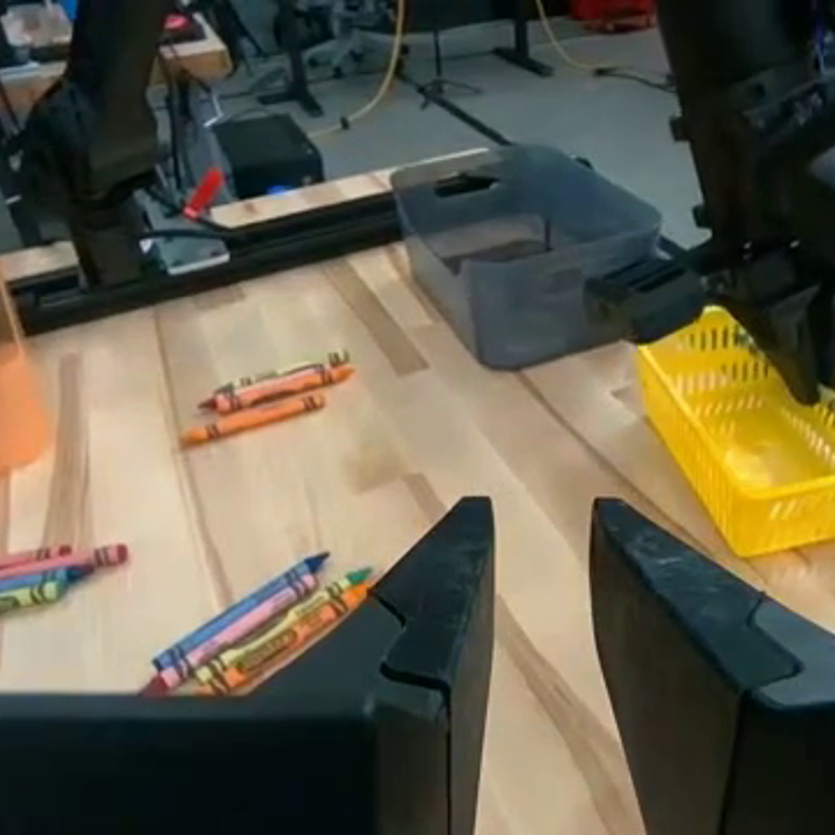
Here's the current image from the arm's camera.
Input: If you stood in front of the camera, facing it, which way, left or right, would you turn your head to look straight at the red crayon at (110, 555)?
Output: right
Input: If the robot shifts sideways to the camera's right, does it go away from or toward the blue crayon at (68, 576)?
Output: away from
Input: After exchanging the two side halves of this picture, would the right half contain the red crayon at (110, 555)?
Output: yes
